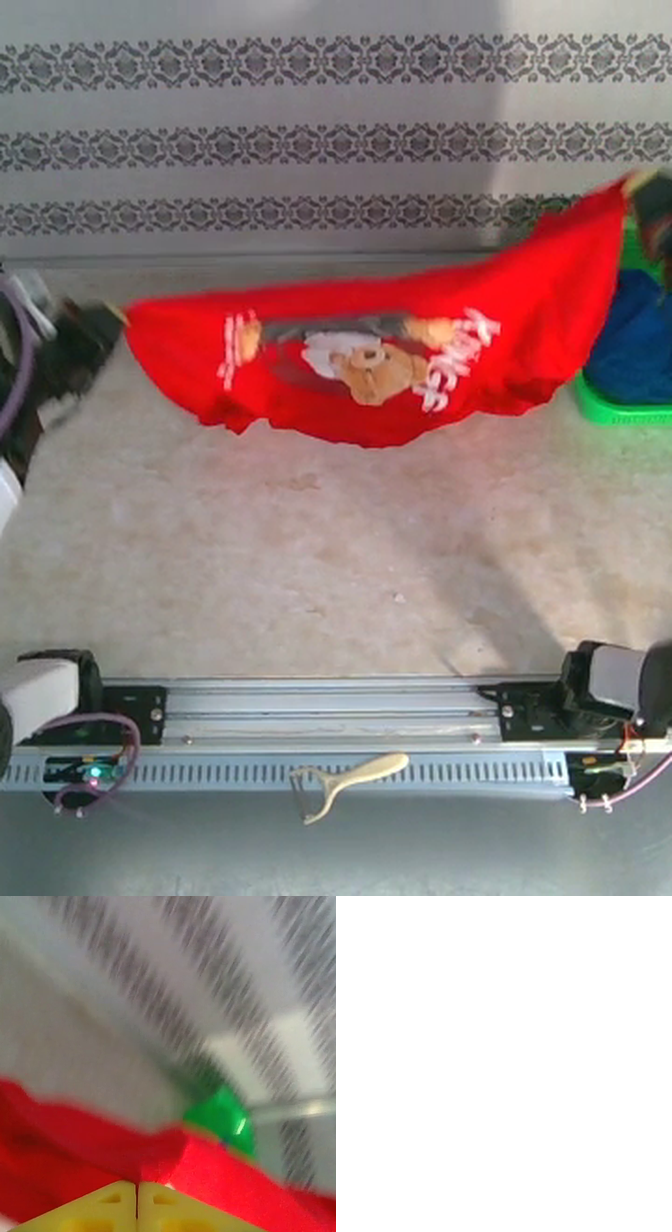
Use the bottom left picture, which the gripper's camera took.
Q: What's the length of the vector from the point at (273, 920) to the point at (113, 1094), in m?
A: About 0.36m.
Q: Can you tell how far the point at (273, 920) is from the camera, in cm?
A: Roughly 51cm.
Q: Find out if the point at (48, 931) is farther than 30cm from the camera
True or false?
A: true
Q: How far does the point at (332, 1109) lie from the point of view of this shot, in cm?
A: Looks like 91cm.
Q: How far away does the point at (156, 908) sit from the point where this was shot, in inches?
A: I'd estimate 19in.
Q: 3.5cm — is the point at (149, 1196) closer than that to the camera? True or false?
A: false
